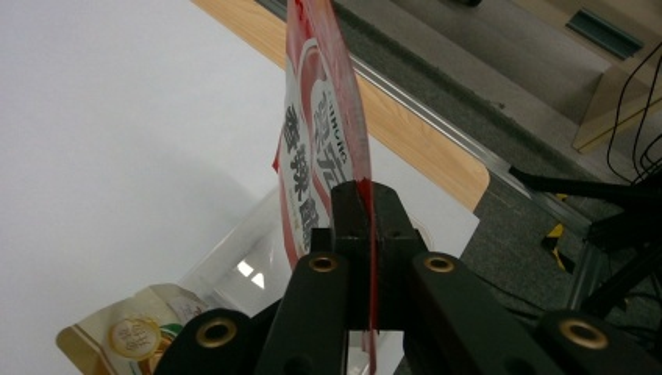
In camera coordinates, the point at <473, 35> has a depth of 152.1 cm.
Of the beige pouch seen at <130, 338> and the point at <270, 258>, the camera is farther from the point at <270, 258>.
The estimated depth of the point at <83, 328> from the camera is 15.3 cm.
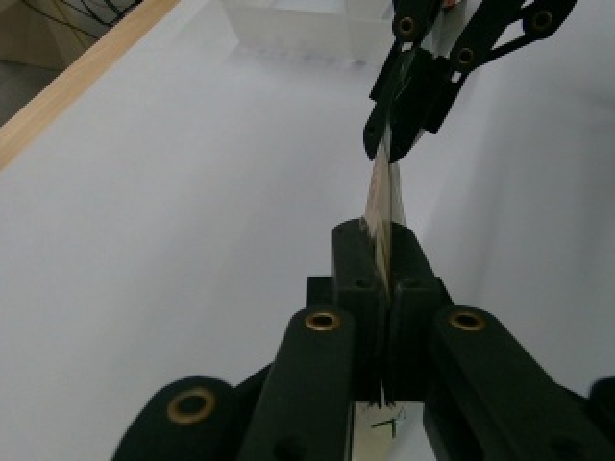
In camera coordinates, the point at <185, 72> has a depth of 41.9 cm.
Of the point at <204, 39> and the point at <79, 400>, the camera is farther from the point at <204, 39>.
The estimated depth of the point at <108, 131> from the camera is 38.3 cm.
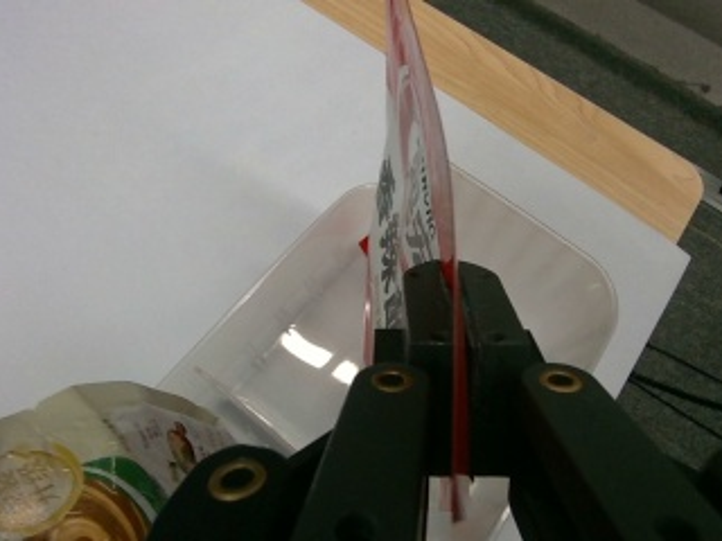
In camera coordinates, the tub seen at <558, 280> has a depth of 23.1 cm.
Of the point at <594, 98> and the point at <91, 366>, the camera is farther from the point at <594, 98>.
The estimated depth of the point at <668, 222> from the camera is 34.4 cm.
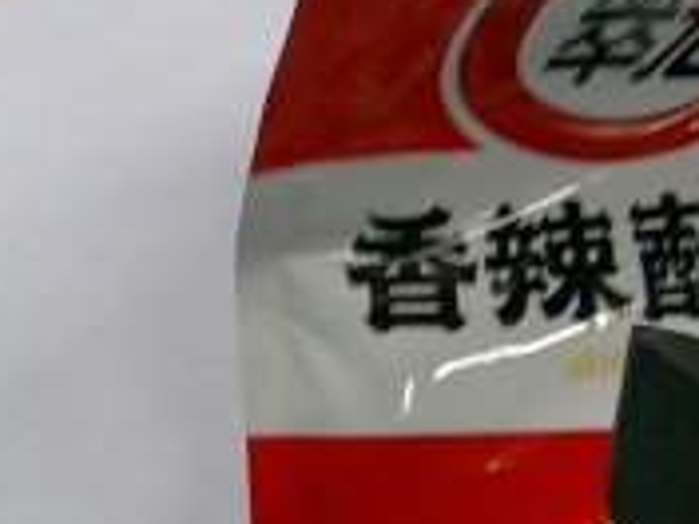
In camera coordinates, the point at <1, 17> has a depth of 37.7 cm.
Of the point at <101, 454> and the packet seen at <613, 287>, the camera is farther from the point at <101, 454>.
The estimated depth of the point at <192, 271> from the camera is 27.8 cm.
